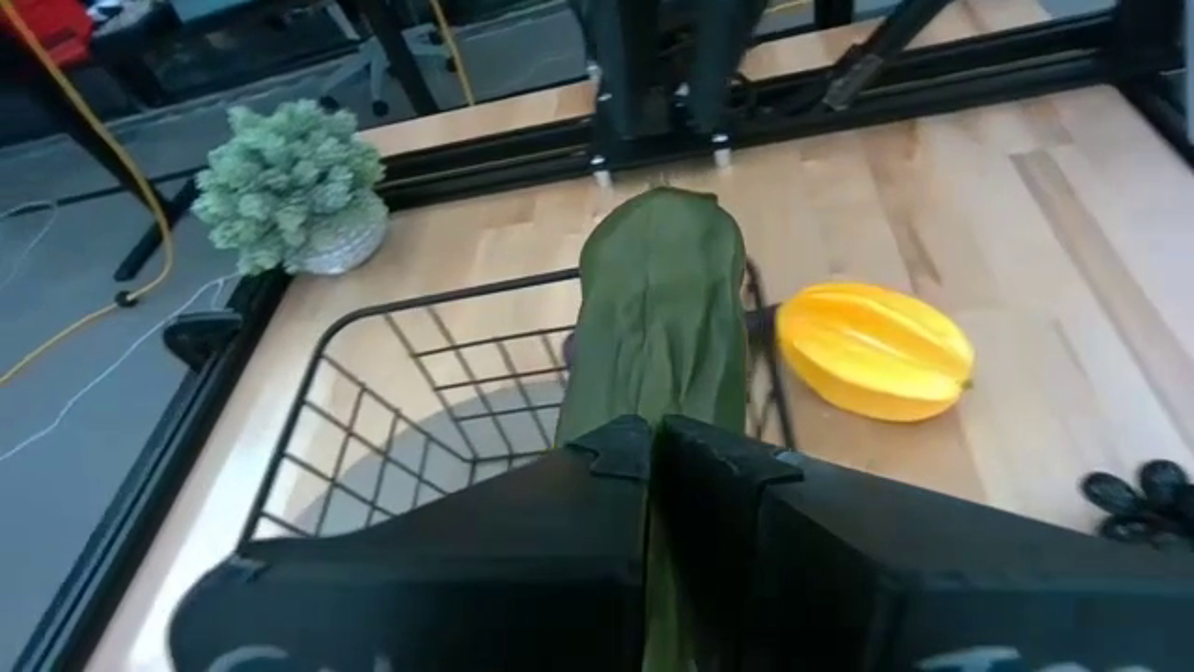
From the image, the width of the yellow fruit at x=872, y=346 is estimated at 2.7 inches.
